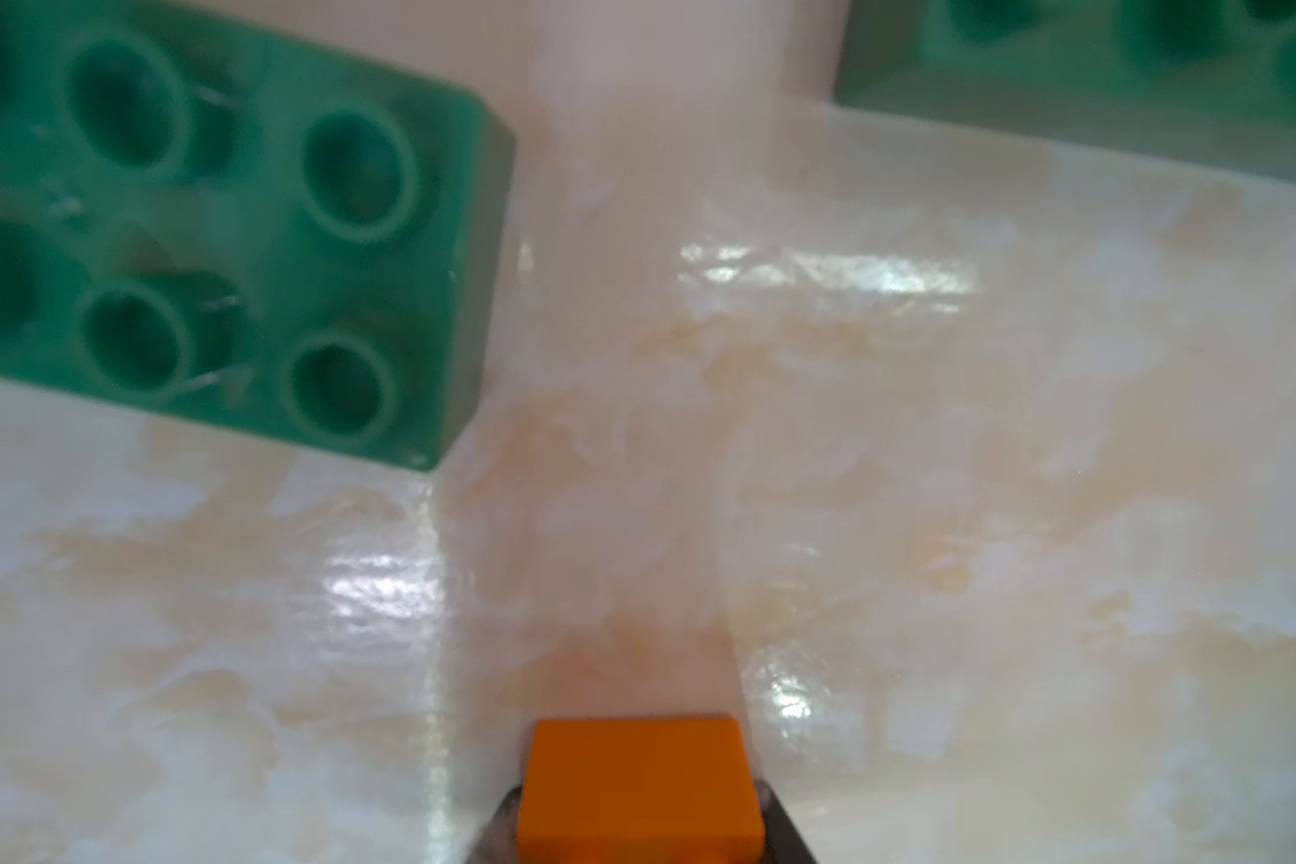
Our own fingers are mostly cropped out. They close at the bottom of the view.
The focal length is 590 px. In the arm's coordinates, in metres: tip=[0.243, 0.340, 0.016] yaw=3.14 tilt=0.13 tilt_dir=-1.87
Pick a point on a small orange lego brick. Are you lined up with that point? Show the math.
Small orange lego brick: at (642, 777)
Going straight down, the gripper lands at: (631, 827)
Error right in the image ≈ 0.001 m
Error up in the image ≈ 0.016 m
Image right, in the arm's axes = (cos(yaw), sin(yaw)) = (cos(3.14), sin(3.14)) = (-1.000, 0.002)
Image up, in the arm's axes = (-sin(yaw), cos(yaw)) = (-0.002, -1.000)
Move = error right × image right + error up × image up = 0.001 × (-1.000, 0.002) + 0.016 × (-0.002, -1.000) = (-0.001, -0.016) m
Goal = tip + move = (0.243, 0.340) + (-0.001, -0.016) = (0.242, 0.324) m
Length of the move = √((-0.001)² + (-0.016)²) = 0.016 m
Lined up (within 0.02 m)? 0.016 < 0.02, so yes
